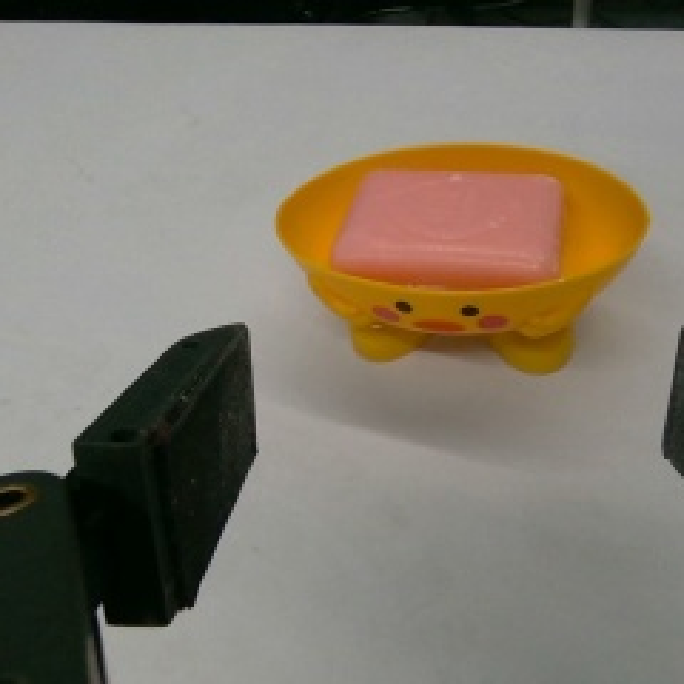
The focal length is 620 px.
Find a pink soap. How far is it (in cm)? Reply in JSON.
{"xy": [446, 229], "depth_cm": 20.7}
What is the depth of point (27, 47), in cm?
48.5
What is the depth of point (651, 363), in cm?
22.9
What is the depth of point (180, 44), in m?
0.450
